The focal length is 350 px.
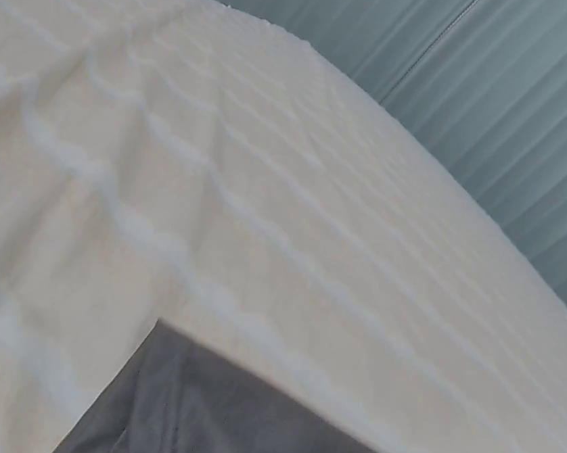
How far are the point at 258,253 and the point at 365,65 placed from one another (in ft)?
4.872

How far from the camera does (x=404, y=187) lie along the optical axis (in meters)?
0.534

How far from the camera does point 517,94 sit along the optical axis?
1261mm

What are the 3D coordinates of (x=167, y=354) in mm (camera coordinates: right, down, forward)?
(-45, 47, 124)

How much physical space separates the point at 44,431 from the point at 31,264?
0.210 feet

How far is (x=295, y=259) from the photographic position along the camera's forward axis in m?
0.222

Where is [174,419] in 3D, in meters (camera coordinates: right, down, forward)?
(-0.039, 0.063, 0.104)

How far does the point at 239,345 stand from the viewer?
148 millimetres

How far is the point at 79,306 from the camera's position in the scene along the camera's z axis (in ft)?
0.393

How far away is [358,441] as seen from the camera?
5.51 inches

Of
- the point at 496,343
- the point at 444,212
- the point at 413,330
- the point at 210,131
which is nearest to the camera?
the point at 413,330

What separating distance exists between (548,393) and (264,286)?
42.7cm

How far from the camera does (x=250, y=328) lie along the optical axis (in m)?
0.160

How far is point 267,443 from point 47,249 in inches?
4.59

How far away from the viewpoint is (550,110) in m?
1.221

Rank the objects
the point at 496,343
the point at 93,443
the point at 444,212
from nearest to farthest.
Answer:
the point at 93,443 < the point at 496,343 < the point at 444,212

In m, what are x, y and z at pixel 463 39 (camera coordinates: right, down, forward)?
(0.695, -0.795, 1.286)

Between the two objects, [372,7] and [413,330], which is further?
[372,7]

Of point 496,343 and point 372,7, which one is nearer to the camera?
point 496,343

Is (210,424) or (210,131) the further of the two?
(210,131)

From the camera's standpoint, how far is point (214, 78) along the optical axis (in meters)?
0.380

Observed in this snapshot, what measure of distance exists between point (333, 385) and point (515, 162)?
61.38 inches

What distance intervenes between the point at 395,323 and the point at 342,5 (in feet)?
5.162
